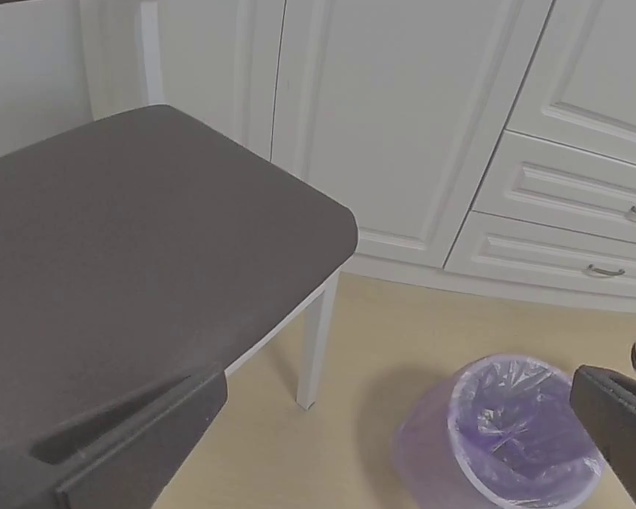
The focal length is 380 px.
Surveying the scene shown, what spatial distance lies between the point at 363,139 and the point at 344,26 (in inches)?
7.97

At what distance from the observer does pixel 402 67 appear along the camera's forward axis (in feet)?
1.781

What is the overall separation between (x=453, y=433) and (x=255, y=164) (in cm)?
39.5

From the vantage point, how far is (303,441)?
645 millimetres

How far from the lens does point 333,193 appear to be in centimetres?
75.1

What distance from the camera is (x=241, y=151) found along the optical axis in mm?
450

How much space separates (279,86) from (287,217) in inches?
13.42

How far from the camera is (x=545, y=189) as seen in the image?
2.099 ft

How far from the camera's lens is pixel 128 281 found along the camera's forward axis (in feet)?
0.983

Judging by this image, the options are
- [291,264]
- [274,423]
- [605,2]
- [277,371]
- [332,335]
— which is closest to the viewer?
[291,264]

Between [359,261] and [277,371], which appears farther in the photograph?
[359,261]

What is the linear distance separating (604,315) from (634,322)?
0.106m

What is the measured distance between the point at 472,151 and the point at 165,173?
501mm

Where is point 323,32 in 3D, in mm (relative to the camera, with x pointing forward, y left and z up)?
(530, 1, 339)

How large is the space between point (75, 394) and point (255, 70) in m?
0.541

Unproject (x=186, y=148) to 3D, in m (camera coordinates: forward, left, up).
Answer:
(0.440, 0.159, 0.120)

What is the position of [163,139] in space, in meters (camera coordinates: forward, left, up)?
(0.448, 0.193, 0.134)

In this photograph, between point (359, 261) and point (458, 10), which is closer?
point (458, 10)

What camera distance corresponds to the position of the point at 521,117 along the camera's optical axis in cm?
55.5

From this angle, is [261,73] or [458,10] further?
[261,73]

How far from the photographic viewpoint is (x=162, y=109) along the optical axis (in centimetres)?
49.7

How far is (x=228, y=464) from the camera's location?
0.607 meters

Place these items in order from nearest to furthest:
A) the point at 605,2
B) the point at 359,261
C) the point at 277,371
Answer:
the point at 605,2, the point at 277,371, the point at 359,261
